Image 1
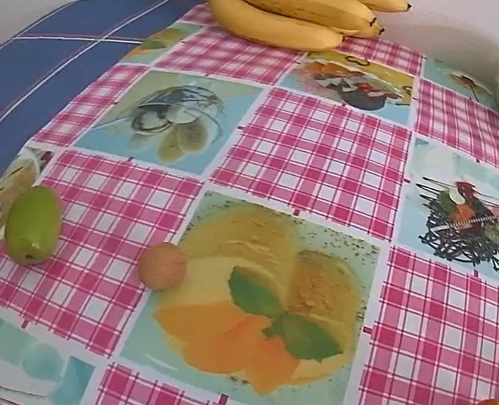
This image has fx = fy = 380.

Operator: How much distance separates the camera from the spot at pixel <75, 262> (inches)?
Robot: 8.3 inches.
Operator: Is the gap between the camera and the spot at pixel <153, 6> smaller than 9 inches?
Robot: No.
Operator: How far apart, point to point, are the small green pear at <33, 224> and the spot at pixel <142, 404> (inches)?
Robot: 4.7 inches.
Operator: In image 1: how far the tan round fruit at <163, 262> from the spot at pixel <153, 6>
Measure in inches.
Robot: 17.9 inches.
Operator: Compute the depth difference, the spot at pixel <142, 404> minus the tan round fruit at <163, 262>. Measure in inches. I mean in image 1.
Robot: -1.2 inches.
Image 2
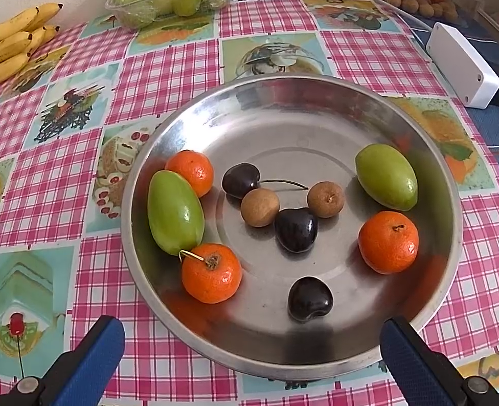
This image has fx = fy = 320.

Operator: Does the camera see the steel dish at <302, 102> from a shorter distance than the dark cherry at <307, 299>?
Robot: No.
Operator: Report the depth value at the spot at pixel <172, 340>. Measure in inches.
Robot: 7.5 inches.
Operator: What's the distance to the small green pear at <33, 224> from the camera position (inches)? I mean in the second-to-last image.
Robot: 7.7 inches.
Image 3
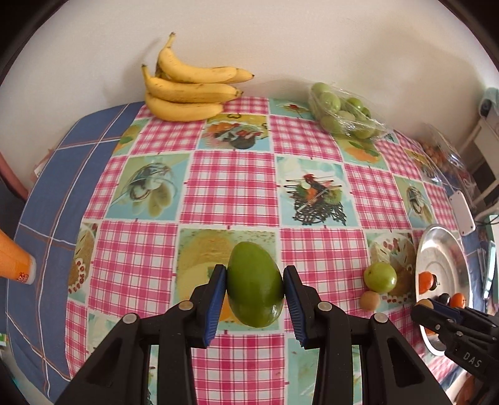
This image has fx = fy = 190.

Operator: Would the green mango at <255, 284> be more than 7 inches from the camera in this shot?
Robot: No.
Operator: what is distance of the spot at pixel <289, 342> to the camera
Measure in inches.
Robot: 6.9 inches.
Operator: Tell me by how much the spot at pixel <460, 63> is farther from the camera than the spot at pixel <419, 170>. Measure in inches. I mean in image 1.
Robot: 5.7 inches.
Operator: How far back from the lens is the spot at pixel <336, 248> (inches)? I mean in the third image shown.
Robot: 9.1 inches.
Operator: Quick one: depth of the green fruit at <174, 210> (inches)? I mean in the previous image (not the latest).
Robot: 7.7 inches.
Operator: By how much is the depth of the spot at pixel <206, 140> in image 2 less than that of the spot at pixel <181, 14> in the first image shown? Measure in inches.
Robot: 7.7 inches.
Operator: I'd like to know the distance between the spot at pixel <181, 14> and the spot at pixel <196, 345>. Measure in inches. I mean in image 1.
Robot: 17.3 inches.
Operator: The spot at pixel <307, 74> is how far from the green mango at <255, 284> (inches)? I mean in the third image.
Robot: 17.9 inches.
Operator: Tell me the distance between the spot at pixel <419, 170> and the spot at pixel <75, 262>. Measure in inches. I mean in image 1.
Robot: 9.9 inches.
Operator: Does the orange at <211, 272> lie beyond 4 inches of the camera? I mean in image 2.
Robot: Yes.
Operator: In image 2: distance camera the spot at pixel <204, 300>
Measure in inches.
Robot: 7.3 inches.
